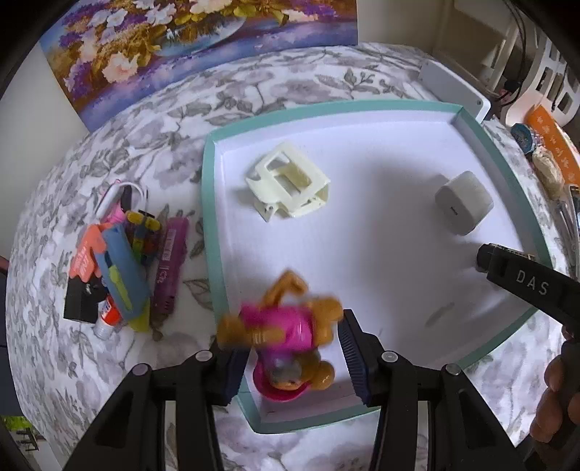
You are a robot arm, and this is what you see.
Using depth, how far is the tray at pixel (212, 225) from point (354, 116)?
17 centimeters.
What's the distance between point (284, 124) and point (281, 258)?
12 centimeters.
Q: distance between point (273, 75) and point (443, 355)?
37 centimeters.
Point (273, 75) is how far from the camera?
24 centimeters.
Tell me how far into the scene the tray at pixel (212, 225) sits, measured from the camera.
15 centimeters.
I need the actual distance from point (165, 111) to point (282, 342), not the on-screen one.
35 centimeters.
Who is nearer to the camera, point (443, 355) or point (165, 111)?
Point (443, 355).
